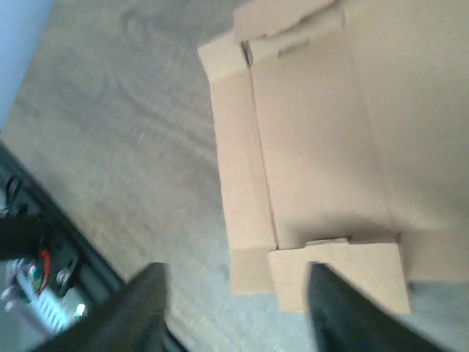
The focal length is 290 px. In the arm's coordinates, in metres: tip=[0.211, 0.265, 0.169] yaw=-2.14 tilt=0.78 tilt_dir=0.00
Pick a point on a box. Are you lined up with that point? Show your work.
Box: at (341, 102)
Going straight down, the gripper lands at: (316, 257)
Gap right in the image: about 0.018 m
Gap up in the image: about 0.123 m
Image right, in the arm's axes = (cos(yaw), sin(yaw)) = (cos(-2.14), sin(-2.14)) = (-0.539, -0.842)
Image up, in the arm's axes = (-sin(yaw), cos(yaw)) = (0.842, -0.539)
Move = gap right * image right + gap up * image up = 0.018 * (-0.539, -0.842) + 0.123 * (0.842, -0.539) = (0.094, -0.081) m
Target = tip + move = (0.211, 0.265) + (0.094, -0.081) = (0.305, 0.184) m
Distance to move = sqrt(0.094^2 + (-0.081)^2) = 0.124 m
Lined up (within 0.02 m)? 0.124 >= 0.02, so no
